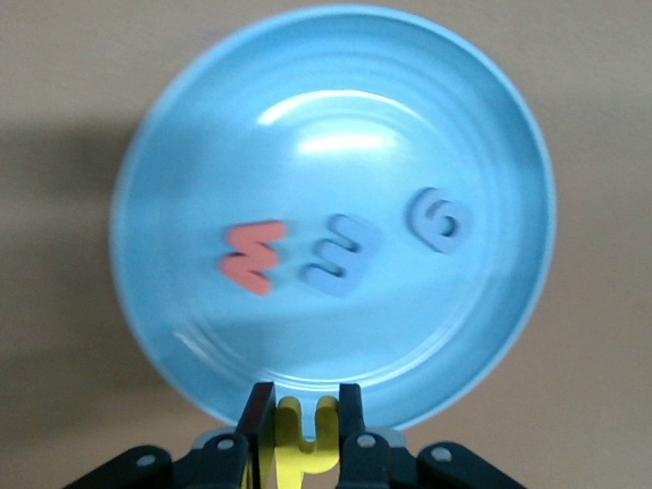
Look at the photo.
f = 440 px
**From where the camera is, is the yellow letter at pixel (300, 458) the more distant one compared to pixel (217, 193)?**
No.

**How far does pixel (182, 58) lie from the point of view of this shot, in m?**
0.182 meters.

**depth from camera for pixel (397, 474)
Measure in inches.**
4.3 inches.

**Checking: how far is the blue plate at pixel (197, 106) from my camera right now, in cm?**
17.2 centimeters.

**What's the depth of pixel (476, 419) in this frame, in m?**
0.263 meters.

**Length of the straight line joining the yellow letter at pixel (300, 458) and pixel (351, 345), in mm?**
86 millimeters.

